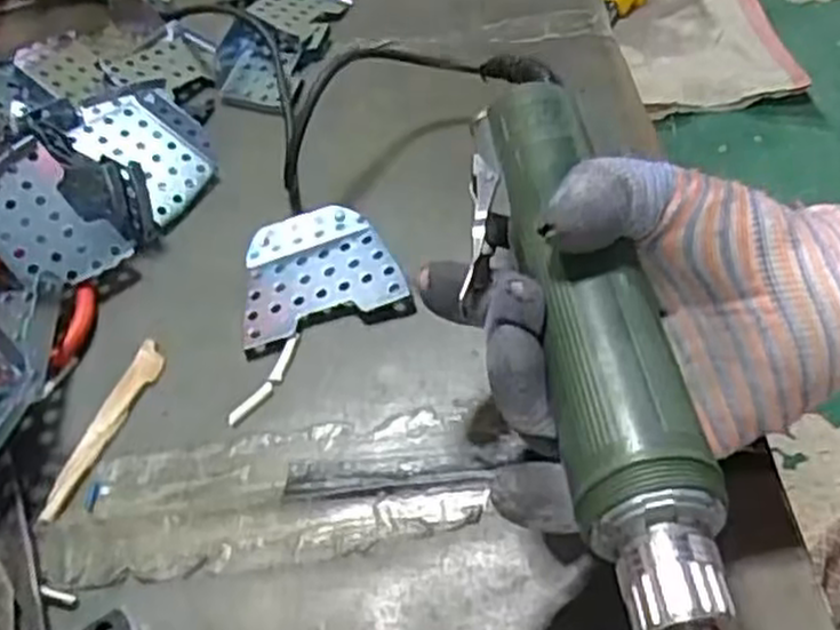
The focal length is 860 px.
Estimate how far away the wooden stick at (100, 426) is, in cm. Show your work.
Edge pixels: (160, 346), (42, 525)
Physical size ≈ 8.4 cm
Size in the image = √((160 − 42)² + (525 − 346)²) = 214 px
Depth = focal length × physical size / size in the image = 860 × 8.4 / 214 = 33.8 cm
